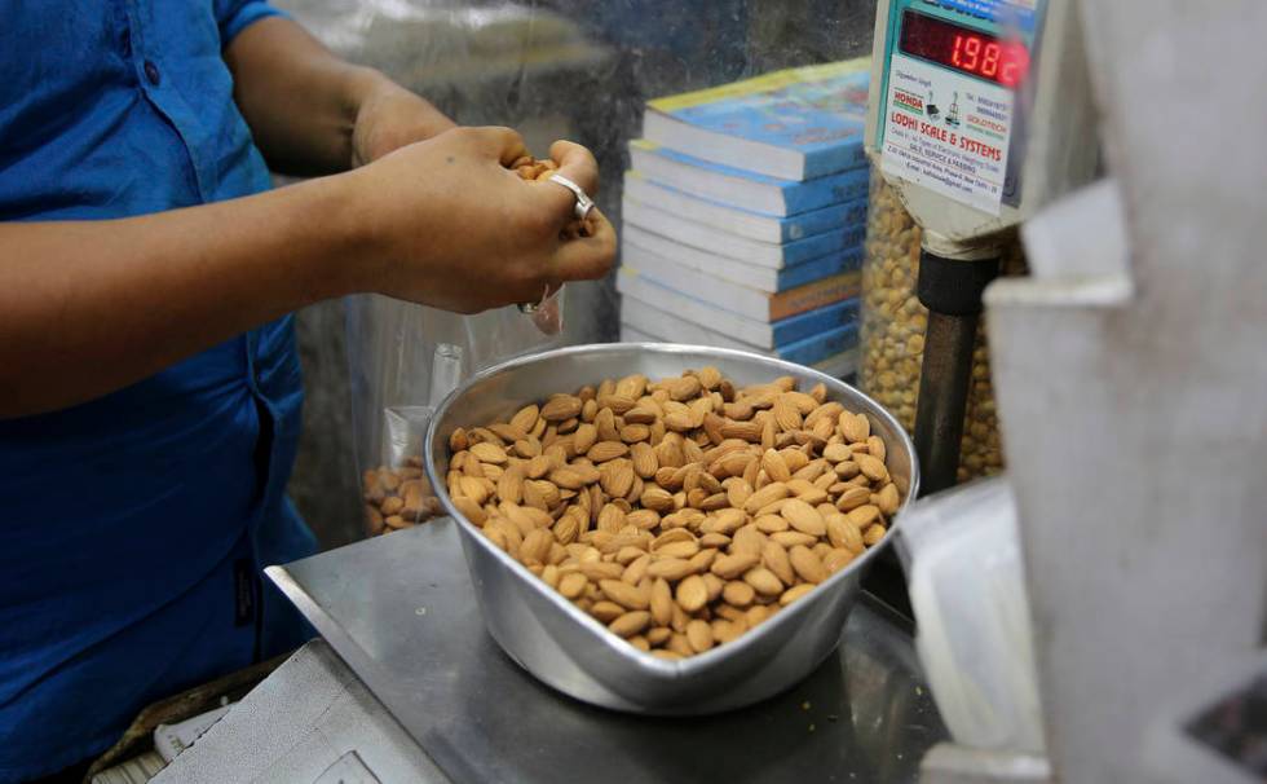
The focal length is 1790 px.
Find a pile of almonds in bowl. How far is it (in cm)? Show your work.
Position in the image: (679, 500)
Edges: (450, 496), (900, 503)
Apparent size = √((900 − 450)² + (503 − 496)²) = 450 px
Real size ≈ 25.1 cm
Distance = focal length × real size ÷ apparent size = 1790 × 25.1 ÷ 450 = 99.8 cm
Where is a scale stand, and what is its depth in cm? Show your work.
Position in the image: (948, 359)
Edges: (932, 490), (961, 252)
Apparent size = √((961 − 932)² + (490 − 252)²) = 240 px
Real size ≈ 13.9 cm
Distance = focal length × real size ÷ apparent size = 1790 × 13.9 ÷ 240 = 103.7 cm
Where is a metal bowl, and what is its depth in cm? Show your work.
Position in the image: (587, 638)
Edges: (436, 413), (820, 661)
Apparent size = √((820 − 436)² + (661 − 413)²) = 457 px
Real size ≈ 23.9 cm
Distance = focal length × real size ÷ apparent size = 1790 × 23.9 ÷ 457 = 93.6 cm
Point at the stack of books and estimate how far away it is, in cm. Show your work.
Position in the image: (751, 217)
Edges: (715, 344), (790, 70)
Apparent size = √((790 − 715)² + (344 − 70)²) = 284 px
Real size ≈ 20.2 cm
Distance = focal length × real size ÷ apparent size = 1790 × 20.2 ÷ 284 = 127.3 cm
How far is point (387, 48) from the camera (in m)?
1.613
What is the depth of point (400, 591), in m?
1.072
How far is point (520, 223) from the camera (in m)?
1.026
